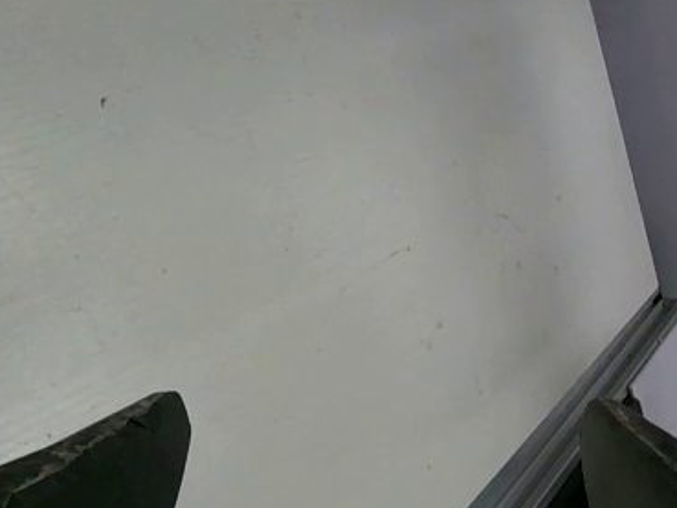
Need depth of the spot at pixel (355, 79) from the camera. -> 15.4 inches.
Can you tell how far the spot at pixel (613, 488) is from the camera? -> 4.7 inches.
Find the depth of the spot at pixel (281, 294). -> 13.1 inches.
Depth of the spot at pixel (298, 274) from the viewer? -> 13.5 inches.
